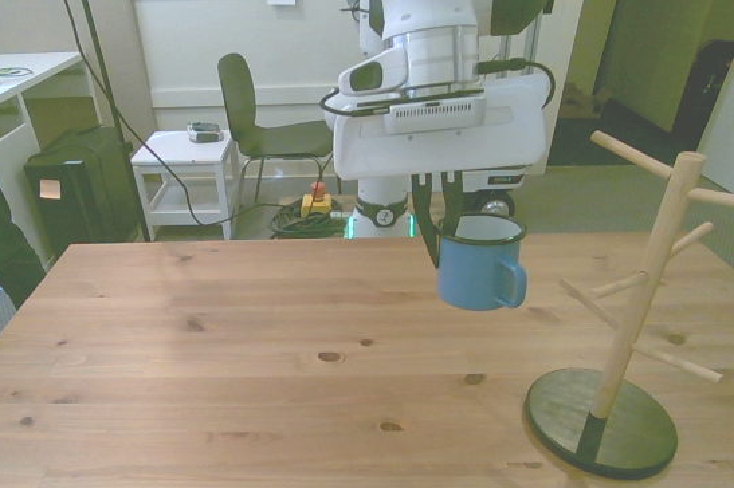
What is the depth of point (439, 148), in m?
0.50
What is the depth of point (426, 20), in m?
0.45
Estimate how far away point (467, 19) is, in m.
0.46
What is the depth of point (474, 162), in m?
0.50
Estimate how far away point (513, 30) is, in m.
0.54
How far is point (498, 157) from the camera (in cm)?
49.4
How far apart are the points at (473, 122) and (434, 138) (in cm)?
3.7
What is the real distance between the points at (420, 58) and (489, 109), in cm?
8.2
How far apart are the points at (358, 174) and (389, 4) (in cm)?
15.4
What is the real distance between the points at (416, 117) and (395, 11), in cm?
9.4
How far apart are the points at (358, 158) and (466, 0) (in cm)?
16.4
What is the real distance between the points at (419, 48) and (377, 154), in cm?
10.2
